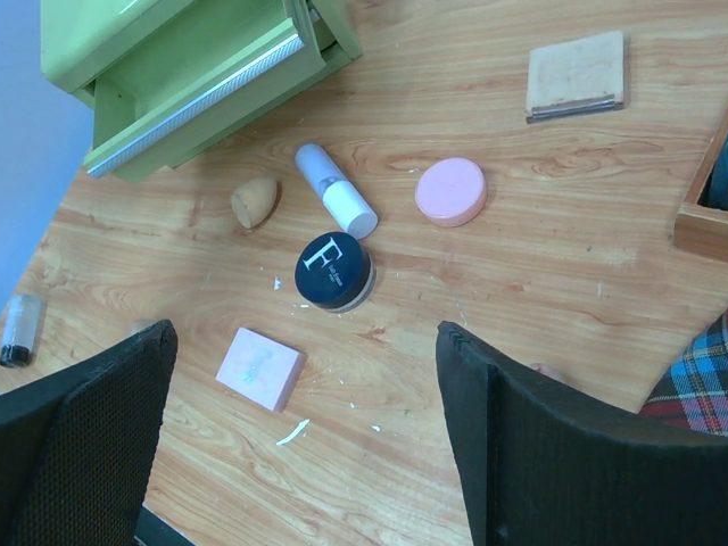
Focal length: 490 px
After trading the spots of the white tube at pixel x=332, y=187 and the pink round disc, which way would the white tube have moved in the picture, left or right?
Right.
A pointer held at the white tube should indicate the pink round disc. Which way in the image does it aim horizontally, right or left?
Right.
